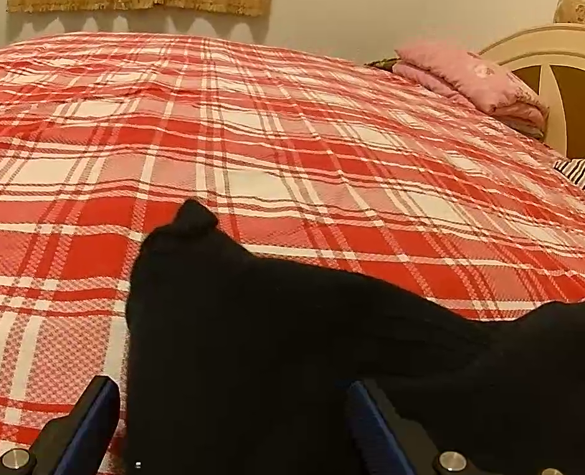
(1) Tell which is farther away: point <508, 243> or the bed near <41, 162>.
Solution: point <508, 243>
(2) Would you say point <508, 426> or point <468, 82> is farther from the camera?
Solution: The more distant is point <468, 82>.
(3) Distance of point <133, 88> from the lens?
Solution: Depth: 45.7 cm.
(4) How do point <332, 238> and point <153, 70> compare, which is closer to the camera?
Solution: That's point <332, 238>.
